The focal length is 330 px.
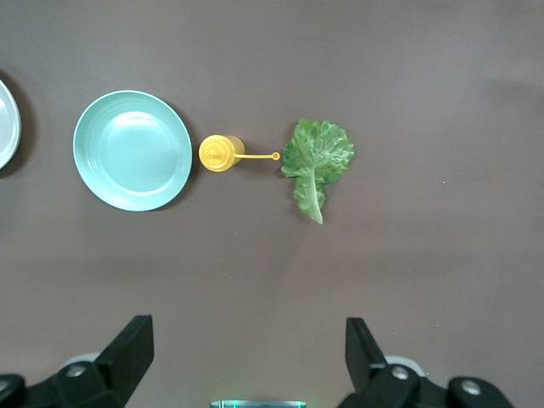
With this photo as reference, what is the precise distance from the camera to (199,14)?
0.524 meters

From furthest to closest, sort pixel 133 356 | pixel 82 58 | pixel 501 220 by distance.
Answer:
pixel 501 220
pixel 82 58
pixel 133 356

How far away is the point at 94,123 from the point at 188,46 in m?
0.202

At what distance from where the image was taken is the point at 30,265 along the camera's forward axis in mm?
613

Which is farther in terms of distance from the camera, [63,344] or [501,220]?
[63,344]

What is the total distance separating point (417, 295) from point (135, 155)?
0.575 m

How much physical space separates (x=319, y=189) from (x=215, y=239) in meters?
0.208

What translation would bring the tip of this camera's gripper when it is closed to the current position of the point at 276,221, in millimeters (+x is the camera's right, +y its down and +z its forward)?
(15, -31, 430)

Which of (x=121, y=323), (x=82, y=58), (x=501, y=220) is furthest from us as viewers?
(x=121, y=323)

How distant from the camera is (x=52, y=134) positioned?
1.849ft

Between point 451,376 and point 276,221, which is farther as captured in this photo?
point 451,376

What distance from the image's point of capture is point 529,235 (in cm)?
59.7

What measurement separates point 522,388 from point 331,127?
25.91 inches

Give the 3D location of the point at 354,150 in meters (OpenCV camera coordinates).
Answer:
(0.136, -0.095, 0.561)

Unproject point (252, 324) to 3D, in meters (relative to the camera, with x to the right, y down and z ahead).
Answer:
(-0.043, 0.230, 0.635)

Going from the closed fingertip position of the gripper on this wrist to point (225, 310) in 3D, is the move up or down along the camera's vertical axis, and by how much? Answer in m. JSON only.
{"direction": "down", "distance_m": 0.142}

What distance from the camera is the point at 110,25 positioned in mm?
528

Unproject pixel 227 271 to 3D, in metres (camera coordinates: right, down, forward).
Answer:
(-0.087, 0.123, 0.613)

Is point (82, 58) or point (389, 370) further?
point (82, 58)

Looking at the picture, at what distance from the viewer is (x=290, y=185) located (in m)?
0.581

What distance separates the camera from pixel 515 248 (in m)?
0.602

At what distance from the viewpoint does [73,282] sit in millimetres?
619

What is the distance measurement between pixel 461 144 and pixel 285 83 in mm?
320

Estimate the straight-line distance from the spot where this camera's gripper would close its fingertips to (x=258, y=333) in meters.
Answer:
0.512

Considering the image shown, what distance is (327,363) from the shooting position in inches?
25.68

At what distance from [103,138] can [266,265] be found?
0.360 meters

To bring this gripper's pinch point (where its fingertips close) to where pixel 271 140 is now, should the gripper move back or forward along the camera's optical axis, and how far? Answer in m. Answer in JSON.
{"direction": "forward", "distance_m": 0.401}
